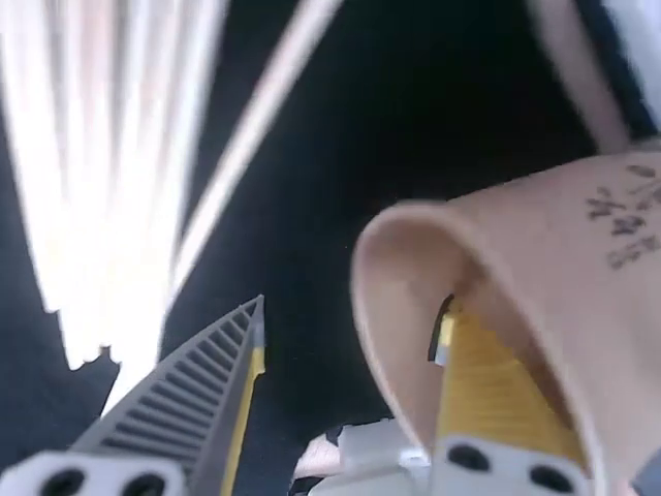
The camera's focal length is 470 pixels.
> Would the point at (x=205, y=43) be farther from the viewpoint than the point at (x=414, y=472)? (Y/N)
N.
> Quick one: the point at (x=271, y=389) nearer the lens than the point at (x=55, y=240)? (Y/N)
N.
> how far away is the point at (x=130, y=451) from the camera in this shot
79 mm.
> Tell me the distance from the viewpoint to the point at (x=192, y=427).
87 mm.
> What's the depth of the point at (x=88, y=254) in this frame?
151 mm.
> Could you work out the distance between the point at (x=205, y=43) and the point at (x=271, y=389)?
126 mm.
